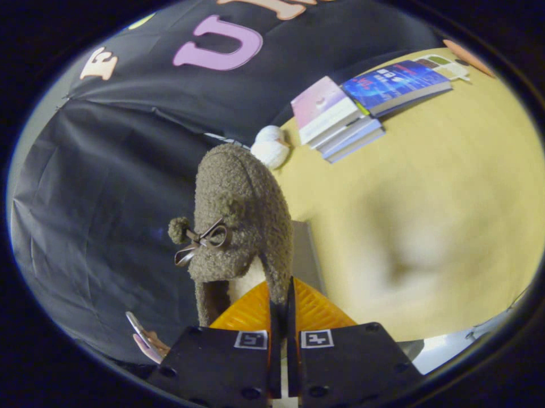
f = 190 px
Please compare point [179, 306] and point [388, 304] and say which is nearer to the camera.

Point [388, 304].

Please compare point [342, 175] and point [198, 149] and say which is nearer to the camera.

Point [342, 175].

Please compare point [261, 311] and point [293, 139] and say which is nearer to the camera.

Point [261, 311].

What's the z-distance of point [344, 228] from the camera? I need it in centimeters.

36cm.

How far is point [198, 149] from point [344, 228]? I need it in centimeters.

73cm.

